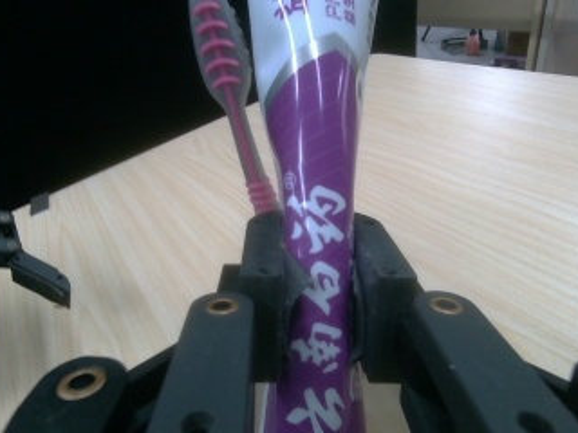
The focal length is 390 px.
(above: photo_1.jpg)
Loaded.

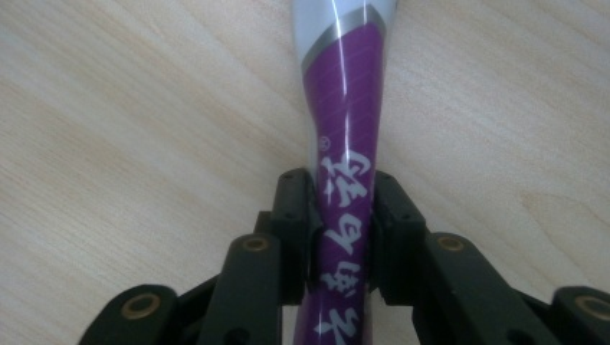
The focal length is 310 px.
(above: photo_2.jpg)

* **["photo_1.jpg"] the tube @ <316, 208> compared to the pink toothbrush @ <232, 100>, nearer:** the tube
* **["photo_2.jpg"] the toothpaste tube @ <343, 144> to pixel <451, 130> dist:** 54 mm
